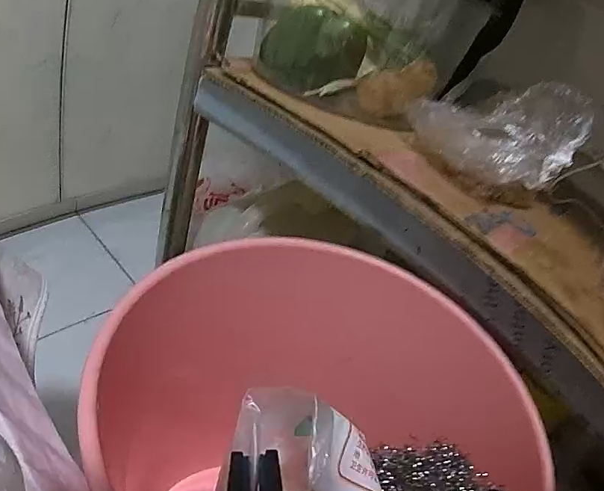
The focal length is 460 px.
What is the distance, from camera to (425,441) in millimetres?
274

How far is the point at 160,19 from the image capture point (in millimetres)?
845

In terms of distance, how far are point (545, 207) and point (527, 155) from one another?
0.10 metres

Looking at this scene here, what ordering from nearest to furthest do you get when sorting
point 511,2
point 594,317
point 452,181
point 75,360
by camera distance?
point 594,317 < point 452,181 < point 511,2 < point 75,360

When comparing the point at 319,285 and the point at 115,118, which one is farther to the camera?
the point at 115,118

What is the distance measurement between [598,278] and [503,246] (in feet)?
0.34

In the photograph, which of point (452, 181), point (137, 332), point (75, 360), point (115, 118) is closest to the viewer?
point (137, 332)

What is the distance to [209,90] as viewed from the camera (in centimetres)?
44.7

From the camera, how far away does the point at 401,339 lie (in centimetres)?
28.0

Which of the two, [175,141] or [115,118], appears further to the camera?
[115,118]

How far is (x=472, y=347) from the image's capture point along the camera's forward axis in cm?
25.3

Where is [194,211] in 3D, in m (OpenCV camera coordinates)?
(-0.133, -0.046, 0.570)

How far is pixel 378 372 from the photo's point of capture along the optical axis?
11.53 inches

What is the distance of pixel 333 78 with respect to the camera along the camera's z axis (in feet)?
1.31

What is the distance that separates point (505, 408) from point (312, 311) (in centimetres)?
13.0

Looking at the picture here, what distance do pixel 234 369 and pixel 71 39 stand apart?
2.489ft

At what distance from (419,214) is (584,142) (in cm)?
15.9

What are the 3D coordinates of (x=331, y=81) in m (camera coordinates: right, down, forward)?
(0.029, -0.151, 0.401)

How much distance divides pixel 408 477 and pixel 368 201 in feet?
0.77

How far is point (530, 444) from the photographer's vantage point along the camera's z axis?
0.20m

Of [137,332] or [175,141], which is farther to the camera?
[175,141]

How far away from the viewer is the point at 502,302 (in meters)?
0.29

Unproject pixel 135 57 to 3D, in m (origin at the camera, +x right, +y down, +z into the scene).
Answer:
(-0.326, -0.405, 0.859)
